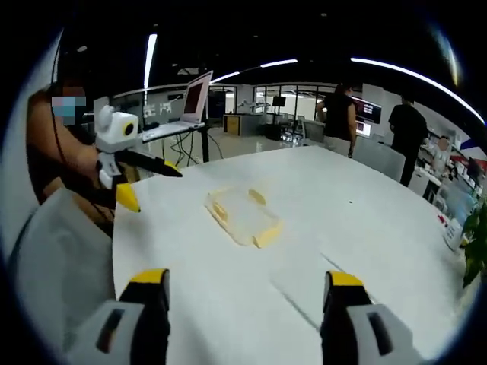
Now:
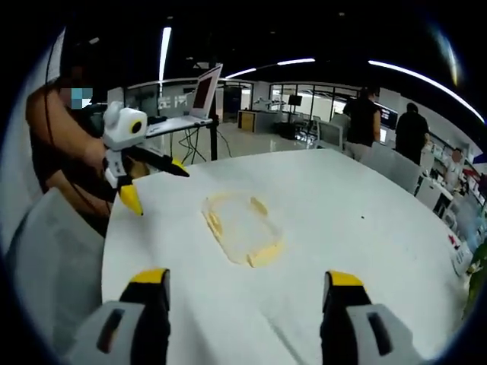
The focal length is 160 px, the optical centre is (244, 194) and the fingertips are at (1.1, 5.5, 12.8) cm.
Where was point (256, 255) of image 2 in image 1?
[260, 238]
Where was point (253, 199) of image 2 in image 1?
[252, 191]
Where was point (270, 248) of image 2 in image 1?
[271, 232]
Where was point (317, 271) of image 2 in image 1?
[314, 250]
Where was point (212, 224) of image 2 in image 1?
[217, 214]
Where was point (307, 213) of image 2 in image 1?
[300, 202]
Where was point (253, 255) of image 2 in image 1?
[258, 238]
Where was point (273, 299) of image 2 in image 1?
[278, 274]
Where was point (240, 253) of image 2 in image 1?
[245, 237]
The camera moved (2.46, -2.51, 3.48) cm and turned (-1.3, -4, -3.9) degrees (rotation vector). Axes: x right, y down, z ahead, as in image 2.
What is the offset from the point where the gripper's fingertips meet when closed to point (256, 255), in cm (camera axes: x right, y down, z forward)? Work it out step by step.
In image 1: (260, 238)
Lens distortion: too large to triangulate
Estimated depth ≈ 24.3 cm
Right of the camera ≈ 1.8 cm
Down from the camera ≈ 9.9 cm
From the fingertips = (right, down, depth) − fingertips = (1.8, 9.9, 24.3) − (1.1, 5.5, 12.8) = (0.7, 4.4, 11.5) cm
Would the fingertips close on that exact spot? no
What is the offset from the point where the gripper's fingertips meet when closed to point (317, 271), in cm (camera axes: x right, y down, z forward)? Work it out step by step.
In image 1: (314, 250)
Lens distortion: too large to triangulate
Estimated depth ≈ 22.4 cm
Right of the camera ≈ 12.1 cm
Down from the camera ≈ 12.8 cm
From the fingertips = (right, down, depth) − fingertips = (12.1, 12.8, 22.4) − (1.1, 5.5, 12.8) = (11.0, 7.3, 9.6) cm
Would the fingertips close on that exact spot? no
